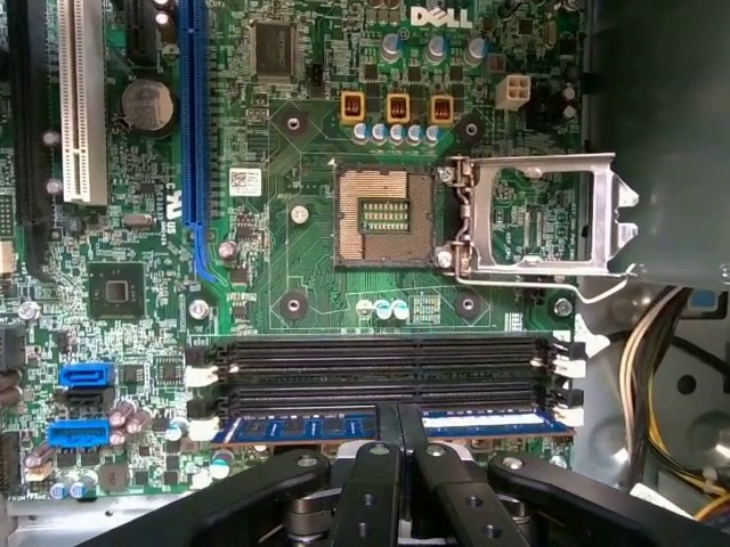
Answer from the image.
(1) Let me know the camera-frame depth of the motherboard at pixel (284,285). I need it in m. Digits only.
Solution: 0.188
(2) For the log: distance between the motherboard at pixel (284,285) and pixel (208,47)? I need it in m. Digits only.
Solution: 0.101
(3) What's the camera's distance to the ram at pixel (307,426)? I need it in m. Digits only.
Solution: 0.178
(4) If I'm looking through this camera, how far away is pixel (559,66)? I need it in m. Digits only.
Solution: 0.192
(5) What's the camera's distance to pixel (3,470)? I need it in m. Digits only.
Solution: 0.180
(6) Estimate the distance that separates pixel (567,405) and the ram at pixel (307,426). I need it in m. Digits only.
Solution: 0.107
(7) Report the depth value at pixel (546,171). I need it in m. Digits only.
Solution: 0.180
